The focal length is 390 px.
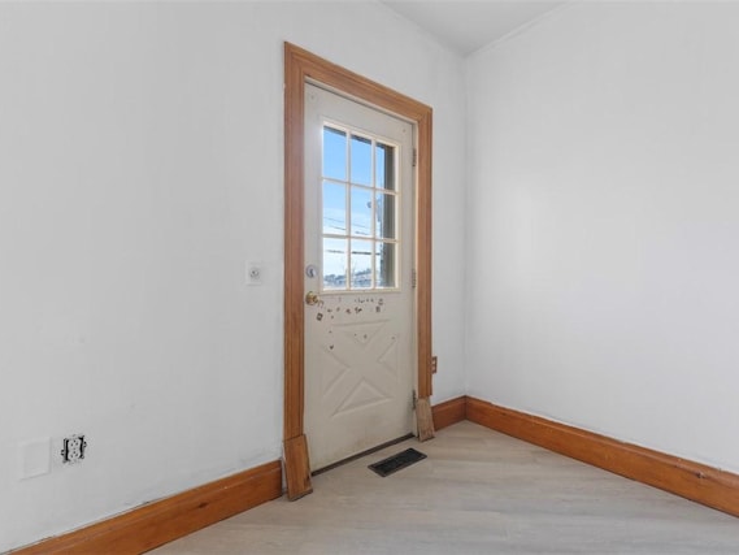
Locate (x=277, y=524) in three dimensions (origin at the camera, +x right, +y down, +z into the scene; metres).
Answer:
(-0.39, 1.06, 1.71)

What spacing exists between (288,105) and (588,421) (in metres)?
2.39

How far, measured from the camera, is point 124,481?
1548 millimetres

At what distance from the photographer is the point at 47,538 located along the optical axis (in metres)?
1.40

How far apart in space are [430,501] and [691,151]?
82.7 inches

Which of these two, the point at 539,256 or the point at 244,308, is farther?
the point at 539,256

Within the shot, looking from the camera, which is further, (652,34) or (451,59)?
(451,59)

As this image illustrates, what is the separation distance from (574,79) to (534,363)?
1753mm

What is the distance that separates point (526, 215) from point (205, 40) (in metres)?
2.02

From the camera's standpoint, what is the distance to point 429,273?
105 inches

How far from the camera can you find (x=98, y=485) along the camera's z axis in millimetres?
1497

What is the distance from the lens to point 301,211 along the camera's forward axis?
6.63ft

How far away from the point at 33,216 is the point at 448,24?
2492 mm

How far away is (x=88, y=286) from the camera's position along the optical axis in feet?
4.85

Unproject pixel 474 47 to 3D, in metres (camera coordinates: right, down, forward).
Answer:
(0.76, -1.65, 2.81)

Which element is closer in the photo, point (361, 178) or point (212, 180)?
point (212, 180)

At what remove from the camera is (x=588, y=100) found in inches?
88.3

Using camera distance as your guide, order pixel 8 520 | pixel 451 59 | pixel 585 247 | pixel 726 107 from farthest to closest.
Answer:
pixel 451 59 → pixel 585 247 → pixel 726 107 → pixel 8 520

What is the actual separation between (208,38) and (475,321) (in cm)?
230

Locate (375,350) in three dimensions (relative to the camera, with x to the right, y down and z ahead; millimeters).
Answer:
(43, 450, 2440)

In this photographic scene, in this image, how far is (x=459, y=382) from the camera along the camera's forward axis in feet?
9.50

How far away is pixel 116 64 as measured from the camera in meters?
1.52

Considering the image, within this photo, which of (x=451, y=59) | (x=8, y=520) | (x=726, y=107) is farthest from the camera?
(x=451, y=59)
